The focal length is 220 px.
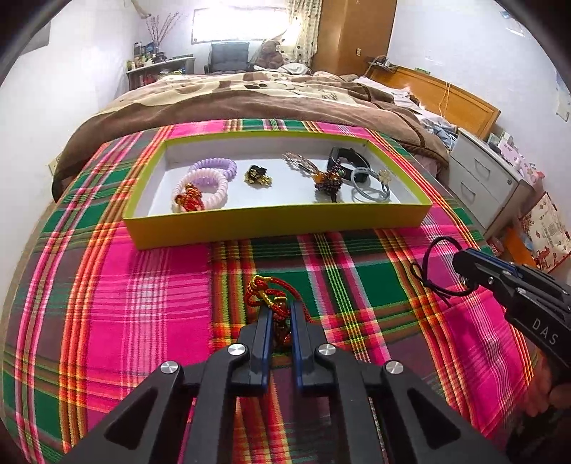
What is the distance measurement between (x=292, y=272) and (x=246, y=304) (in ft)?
0.132

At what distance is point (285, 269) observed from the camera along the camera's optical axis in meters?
0.156

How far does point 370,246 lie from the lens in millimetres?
180

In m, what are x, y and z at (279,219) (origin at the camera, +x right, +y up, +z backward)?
(-0.003, 0.022, -0.158)

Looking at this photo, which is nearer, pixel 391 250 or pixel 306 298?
pixel 306 298

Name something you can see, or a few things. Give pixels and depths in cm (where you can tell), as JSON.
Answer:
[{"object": "plaid cloth", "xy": [142, 303], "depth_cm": 12.4}, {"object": "red cord charm", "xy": [266, 296]}]

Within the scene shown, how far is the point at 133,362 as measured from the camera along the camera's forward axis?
0.098 meters

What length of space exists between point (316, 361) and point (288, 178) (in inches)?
7.65

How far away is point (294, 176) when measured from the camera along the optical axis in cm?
23.2

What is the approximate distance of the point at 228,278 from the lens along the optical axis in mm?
146

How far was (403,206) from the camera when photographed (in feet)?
0.567

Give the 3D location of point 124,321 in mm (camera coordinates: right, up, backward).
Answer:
(-106, -48, -113)

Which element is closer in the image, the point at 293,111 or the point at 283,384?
the point at 283,384

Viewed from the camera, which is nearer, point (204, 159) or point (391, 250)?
point (391, 250)

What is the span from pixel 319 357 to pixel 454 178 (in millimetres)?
1133

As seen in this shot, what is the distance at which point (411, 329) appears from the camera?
0.132 metres

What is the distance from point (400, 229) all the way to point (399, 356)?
0.421ft

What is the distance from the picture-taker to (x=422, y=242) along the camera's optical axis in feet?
0.632
